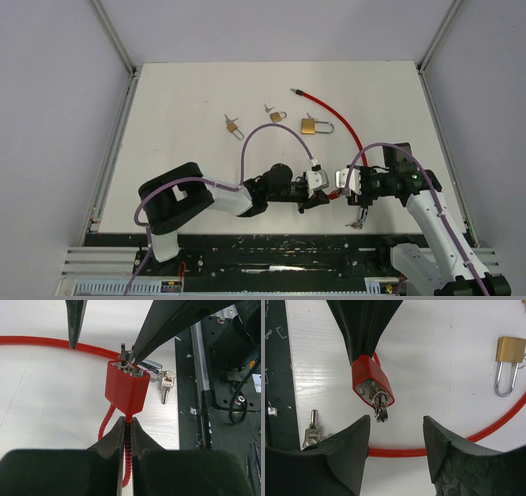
Query: Using depth, how far is the red padlock at (126, 392) from the spare key at (165, 383)? Roughly is fine.
Result: About 14 centimeters
Query: What's the depth of the red padlock at (126, 392) in this frame? Roughly is fine.
Result: About 11 centimeters
Query: Would you say the spare key at (165, 383) sits under 12 centimeters away from the camera?
Result: No
Query: Camera distance of point (232, 366)? Roughly is fine.
Result: About 25 centimeters
Query: Compute the depth of point (178, 439) in camera coordinates. Roughly is fine.
Result: About 22 centimeters
Query: Which is closest to the camera between point (196, 326) and point (57, 376)?
Result: Point (57, 376)
Query: How far does the camera sit from point (232, 413)? Roughly is fine.
Result: About 23 centimeters
Query: Range to point (199, 348)? Roughly is fine.
Result: About 29 centimeters
